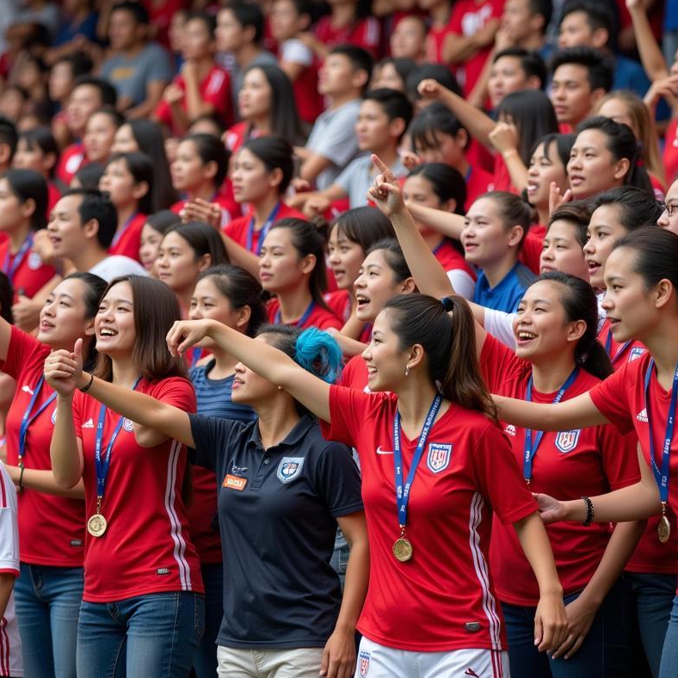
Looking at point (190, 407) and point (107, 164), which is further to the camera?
point (107, 164)

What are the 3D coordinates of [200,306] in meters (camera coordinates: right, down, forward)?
(-0.49, -0.11, 10.91)

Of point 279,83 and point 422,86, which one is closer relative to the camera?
point 422,86

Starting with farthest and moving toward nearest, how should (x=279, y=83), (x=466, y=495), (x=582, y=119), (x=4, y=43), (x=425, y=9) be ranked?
1. (x=4, y=43)
2. (x=425, y=9)
3. (x=279, y=83)
4. (x=582, y=119)
5. (x=466, y=495)

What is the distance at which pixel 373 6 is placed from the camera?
21.6 meters

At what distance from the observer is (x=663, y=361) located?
848 cm

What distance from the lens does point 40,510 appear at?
36.1 ft

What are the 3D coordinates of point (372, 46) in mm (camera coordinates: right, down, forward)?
(229, -2029, 21236)

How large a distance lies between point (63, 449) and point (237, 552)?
835mm

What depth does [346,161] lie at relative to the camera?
56.3 ft

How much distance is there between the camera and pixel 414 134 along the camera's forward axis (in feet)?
47.6

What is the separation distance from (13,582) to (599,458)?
198 centimetres

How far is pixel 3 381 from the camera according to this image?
12.5 meters

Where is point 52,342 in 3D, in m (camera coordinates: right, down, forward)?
(-1.06, 0.01, 11.29)

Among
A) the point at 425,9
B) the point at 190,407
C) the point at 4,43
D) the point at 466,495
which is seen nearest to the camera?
the point at 466,495

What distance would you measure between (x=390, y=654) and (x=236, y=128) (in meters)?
9.59

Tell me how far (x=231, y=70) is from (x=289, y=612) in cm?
1196

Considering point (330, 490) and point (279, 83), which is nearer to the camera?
point (330, 490)

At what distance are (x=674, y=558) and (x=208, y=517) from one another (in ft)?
6.67

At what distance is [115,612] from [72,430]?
0.61 metres

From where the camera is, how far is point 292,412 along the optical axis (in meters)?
9.88

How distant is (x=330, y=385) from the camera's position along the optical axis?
9353 mm

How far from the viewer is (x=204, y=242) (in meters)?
12.5
